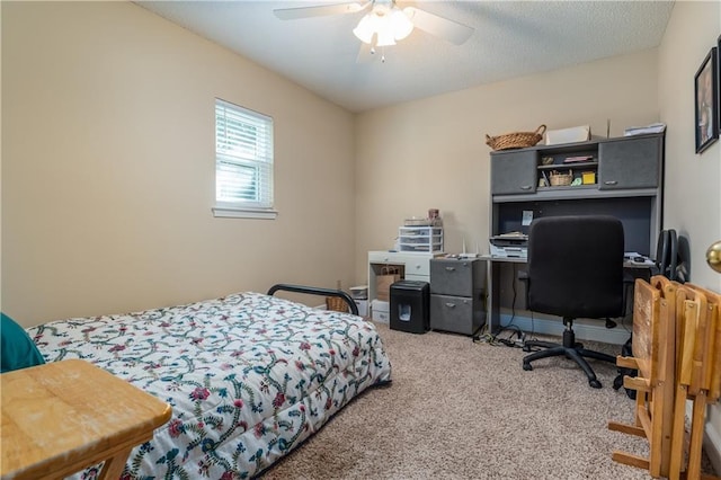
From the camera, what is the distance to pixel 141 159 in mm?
2406

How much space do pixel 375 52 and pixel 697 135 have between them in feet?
7.20

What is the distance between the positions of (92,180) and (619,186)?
370 centimetres

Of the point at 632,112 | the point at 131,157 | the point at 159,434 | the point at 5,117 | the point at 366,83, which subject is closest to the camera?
the point at 159,434

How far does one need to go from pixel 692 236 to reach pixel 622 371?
3.06ft

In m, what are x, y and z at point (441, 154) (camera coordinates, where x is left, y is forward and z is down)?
(-0.89, 3.87, -0.94)

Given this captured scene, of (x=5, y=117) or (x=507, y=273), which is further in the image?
(x=507, y=273)

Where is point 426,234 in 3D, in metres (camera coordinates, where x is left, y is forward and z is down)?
(-0.68, 3.63, -0.05)

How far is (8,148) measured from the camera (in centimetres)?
185

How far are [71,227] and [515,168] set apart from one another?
3320 mm

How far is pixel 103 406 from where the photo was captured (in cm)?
59

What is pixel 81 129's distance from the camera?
6.97 feet

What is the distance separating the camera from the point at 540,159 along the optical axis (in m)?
3.17

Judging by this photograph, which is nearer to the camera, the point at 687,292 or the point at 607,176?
the point at 687,292

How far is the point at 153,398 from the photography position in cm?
61

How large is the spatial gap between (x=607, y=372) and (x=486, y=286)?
1276 millimetres

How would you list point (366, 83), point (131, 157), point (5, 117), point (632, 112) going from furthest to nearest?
1. point (366, 83)
2. point (632, 112)
3. point (131, 157)
4. point (5, 117)

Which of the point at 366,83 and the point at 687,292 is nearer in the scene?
the point at 687,292

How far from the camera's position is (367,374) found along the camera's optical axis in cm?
207

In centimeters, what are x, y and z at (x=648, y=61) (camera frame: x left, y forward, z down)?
(-237, 288, -147)

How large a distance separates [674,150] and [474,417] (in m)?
2.15

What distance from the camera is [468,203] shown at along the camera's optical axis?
3.73 meters

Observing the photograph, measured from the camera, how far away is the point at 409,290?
131 inches
